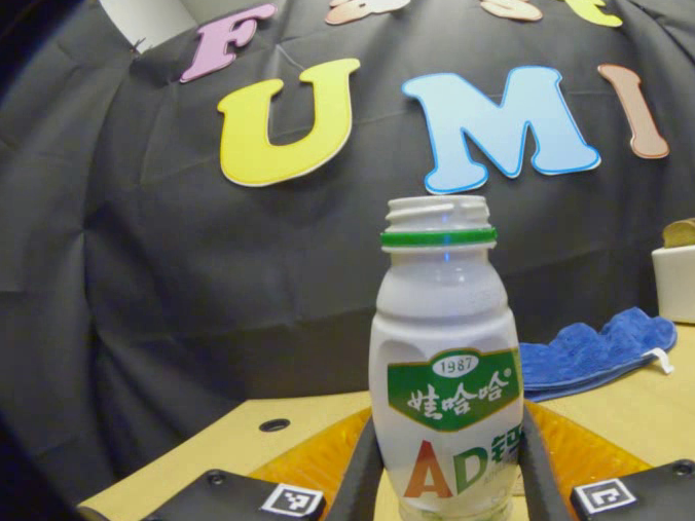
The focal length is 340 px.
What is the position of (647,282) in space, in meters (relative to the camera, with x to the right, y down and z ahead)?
(0.593, 0.052, 0.457)

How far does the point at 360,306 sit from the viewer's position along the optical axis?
603 mm

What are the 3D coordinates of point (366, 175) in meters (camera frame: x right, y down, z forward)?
(0.031, -0.187, 0.619)

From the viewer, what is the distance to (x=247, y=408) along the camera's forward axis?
62.2cm

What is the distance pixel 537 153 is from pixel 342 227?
41.6 centimetres

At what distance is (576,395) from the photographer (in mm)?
330

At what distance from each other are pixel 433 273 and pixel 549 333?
55.5 cm

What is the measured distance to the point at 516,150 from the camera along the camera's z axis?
1.783 ft

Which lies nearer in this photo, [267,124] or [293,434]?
[293,434]

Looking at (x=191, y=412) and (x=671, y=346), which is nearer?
(x=671, y=346)

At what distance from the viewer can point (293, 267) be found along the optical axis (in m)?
0.645

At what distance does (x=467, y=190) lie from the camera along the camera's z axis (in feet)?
1.860

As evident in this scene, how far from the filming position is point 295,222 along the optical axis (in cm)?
65.1

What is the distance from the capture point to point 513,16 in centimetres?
57.0

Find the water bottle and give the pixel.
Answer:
(448, 372)

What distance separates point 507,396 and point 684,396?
35.6 centimetres

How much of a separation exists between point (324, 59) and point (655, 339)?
0.980 meters

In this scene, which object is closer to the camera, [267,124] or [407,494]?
[407,494]
